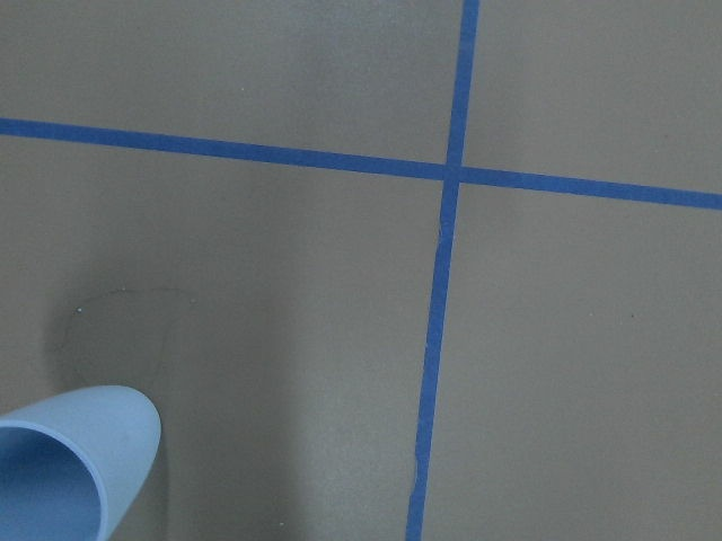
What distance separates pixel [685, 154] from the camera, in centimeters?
33.2

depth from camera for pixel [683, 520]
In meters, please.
0.344

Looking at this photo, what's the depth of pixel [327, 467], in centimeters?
33.5

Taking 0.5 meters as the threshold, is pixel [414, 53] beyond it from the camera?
No

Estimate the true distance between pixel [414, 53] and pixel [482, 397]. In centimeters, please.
22.2

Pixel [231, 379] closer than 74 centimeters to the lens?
Yes

